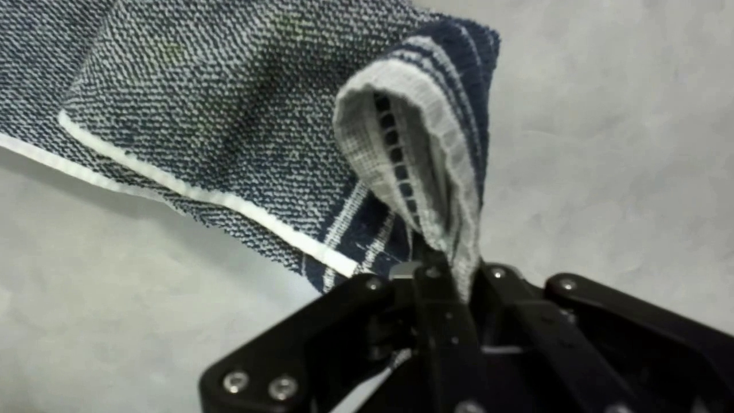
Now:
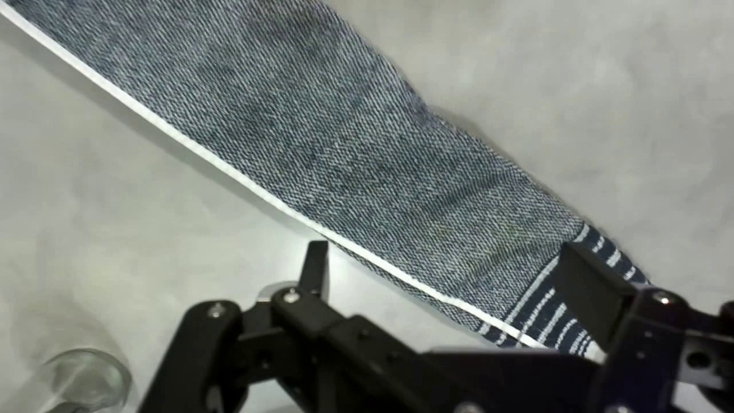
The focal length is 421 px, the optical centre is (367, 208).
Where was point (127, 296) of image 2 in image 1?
[103, 388]
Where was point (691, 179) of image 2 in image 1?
[719, 104]
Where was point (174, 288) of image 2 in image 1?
[158, 365]
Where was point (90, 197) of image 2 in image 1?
[23, 283]
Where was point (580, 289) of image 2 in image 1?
on the gripper
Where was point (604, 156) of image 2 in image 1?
[623, 98]
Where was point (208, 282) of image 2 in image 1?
[198, 348]
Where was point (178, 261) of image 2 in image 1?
[155, 332]
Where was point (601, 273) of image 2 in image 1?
on the gripper
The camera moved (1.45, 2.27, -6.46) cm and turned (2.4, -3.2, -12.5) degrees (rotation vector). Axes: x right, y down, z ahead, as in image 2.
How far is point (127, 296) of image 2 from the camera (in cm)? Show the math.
Same point in image 1: (103, 388)
Lens distortion: small
With the camera's turn undone = (103, 388) rotated by (-2.4, 3.2, 12.5) degrees = (97, 344)
Shift in y = 344 - 296 = 48 px
Pixels from centre = 344 - 208 = 136 px
Depth = (focal length * move down - pixels from centre * move ahead) / shift = (421 * 2.27 - 136 * (-6.46)) / 48 = (955.67 - (-878.56)) / 48 = 1834.23 / 48 = 38.2 cm
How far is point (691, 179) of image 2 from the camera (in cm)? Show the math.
Same point in image 1: (719, 104)
Lens distortion: small
With the camera's turn undone = (719, 104) rotated by (-2.4, 3.2, 12.5) degrees = (772, 202)
Shift in x = 772 - 691 = 81 px
Pixels from centre = 772 - 367 = 405 px
Depth = (focal length * move right - pixels from centre * move ahead) / shift = (421 * 1.45 - 405 * (-6.46)) / 81 = (610.45 - (-2616.3)) / 81 = 3226.75 / 81 = 39.8 cm
